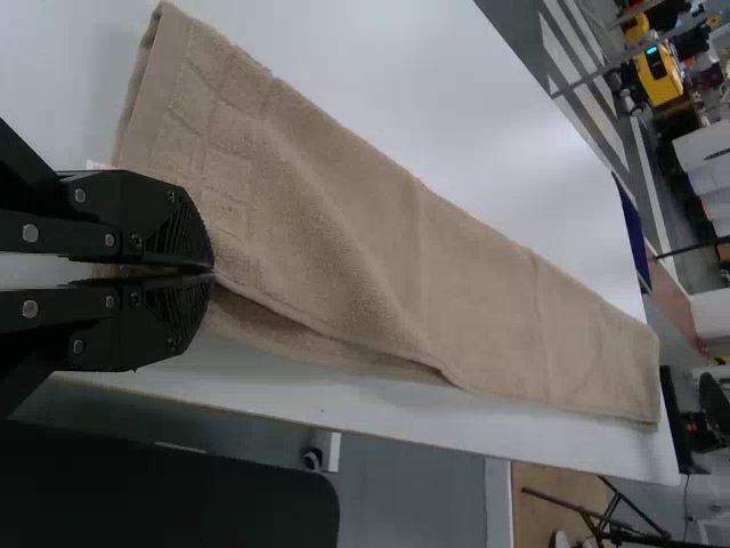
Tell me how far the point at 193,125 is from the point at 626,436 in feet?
2.038

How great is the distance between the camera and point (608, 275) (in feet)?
2.407

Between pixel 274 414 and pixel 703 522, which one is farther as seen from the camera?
pixel 703 522

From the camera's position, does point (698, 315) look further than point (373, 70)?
Yes

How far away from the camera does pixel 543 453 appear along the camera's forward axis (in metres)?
0.414

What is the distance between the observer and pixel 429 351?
0.312 metres

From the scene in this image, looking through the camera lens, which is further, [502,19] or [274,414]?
[502,19]

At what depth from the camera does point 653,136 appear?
25.392ft

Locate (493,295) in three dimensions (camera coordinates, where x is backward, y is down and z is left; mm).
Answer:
(-414, 24, -119)

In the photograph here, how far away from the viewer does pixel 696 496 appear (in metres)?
3.506

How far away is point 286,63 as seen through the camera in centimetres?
31.8

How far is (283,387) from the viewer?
0.244 metres

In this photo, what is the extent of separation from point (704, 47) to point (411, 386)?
32.015 feet

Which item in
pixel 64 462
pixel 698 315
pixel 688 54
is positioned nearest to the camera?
pixel 64 462

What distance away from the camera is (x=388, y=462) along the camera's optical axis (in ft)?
4.410

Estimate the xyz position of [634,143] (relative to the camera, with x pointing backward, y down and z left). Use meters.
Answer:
(-6.344, -1.806, -3.865)

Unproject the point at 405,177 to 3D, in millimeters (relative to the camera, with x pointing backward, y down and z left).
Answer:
(-354, -73, -33)

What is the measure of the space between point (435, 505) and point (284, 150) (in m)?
1.461

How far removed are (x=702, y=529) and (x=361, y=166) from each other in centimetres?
444.8

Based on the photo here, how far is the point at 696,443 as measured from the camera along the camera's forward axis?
8.960 feet

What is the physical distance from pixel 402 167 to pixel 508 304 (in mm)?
174

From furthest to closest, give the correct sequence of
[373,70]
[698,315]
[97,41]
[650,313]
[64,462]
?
1. [698,315]
2. [650,313]
3. [64,462]
4. [373,70]
5. [97,41]

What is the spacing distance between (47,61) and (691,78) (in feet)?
33.738
